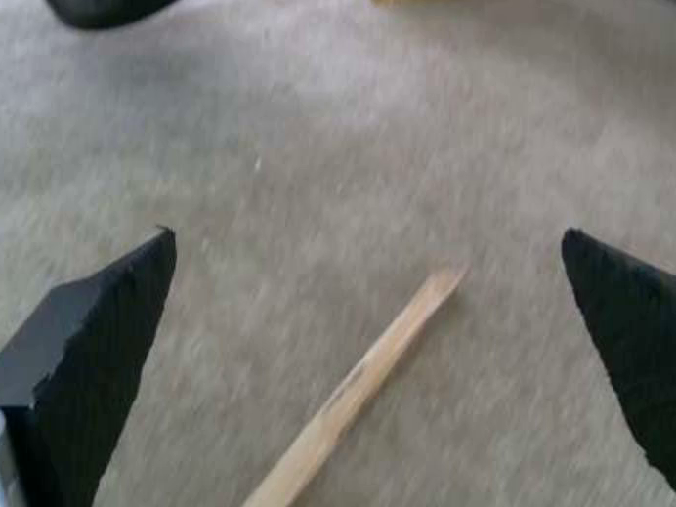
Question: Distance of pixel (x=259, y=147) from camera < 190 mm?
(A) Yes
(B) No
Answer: (B) No

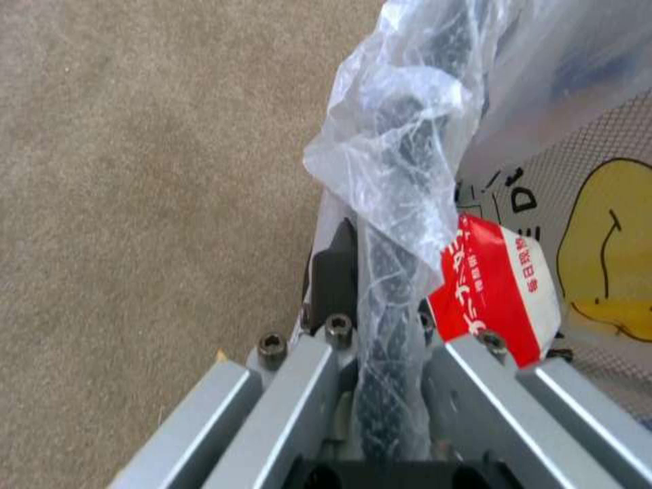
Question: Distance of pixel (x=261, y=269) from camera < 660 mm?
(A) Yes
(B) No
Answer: (A) Yes

